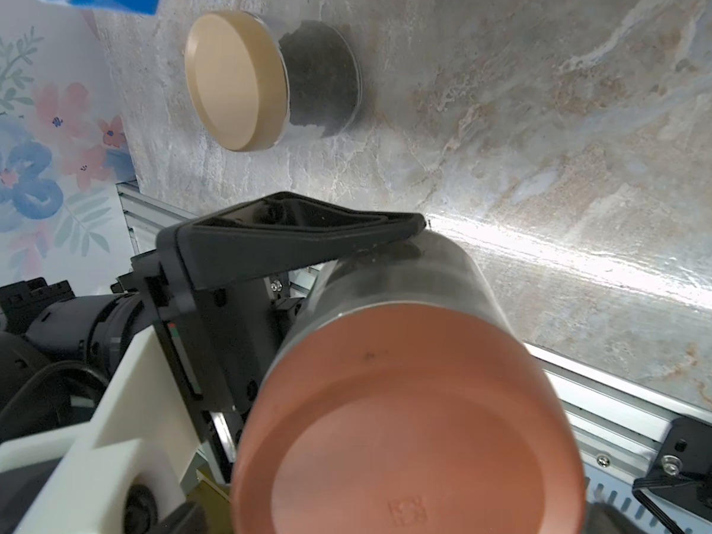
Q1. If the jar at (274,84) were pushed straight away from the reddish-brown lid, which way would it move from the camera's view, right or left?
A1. Left

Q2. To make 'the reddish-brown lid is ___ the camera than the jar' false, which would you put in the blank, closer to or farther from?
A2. Farther from

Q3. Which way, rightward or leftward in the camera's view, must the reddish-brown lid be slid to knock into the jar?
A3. Leftward

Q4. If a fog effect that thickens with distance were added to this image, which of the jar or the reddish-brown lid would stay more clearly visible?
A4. The reddish-brown lid

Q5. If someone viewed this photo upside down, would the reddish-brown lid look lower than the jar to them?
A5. No

